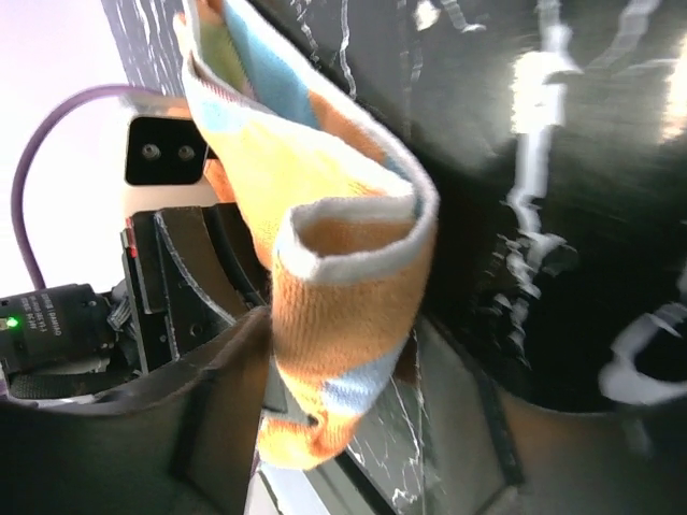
**How far back from the lens is the spot at (367,44) (millimeters)?**
126 mm

**what is distance of the spot at (286,180) to the camera
(Unit: millimeters)**
154 mm

**So which is further, the spot at (283,328) or the spot at (31,40)?**
the spot at (31,40)

**Looking at this photo, is the spot at (485,136) farther from the camera than the spot at (74,189)? Return a boolean.**
false

**From where this photo was taken, how far away is the spot at (441,75) (millimeters)?**
106 mm

**Kindly provide the distance between the spot at (31,40) and the spot at (367,44). (Unit: millimeters)**
618 mm

**What's the as-the-crow-flies distance from the spot at (441,75) to the spot at (485,136) (millimeters)?**
20 mm

